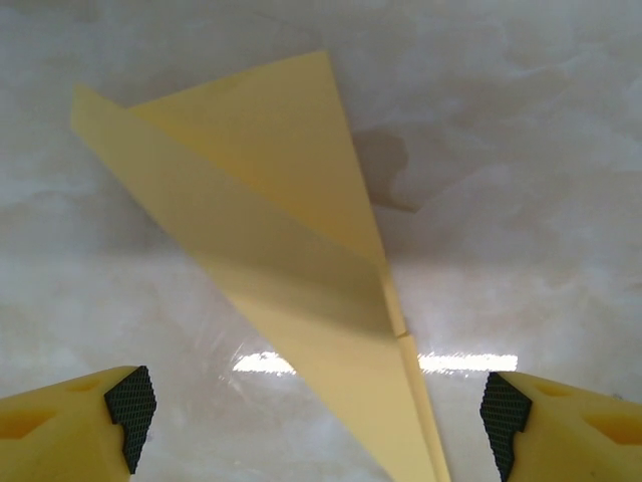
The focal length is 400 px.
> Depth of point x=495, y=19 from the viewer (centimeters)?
~12 cm.
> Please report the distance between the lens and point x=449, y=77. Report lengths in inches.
~5 in.
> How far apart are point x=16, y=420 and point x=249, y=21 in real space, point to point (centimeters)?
~12 cm.
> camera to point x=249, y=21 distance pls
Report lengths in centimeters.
~12 cm.
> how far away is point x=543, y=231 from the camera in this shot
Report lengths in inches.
~5 in.
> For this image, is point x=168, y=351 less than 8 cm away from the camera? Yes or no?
No.
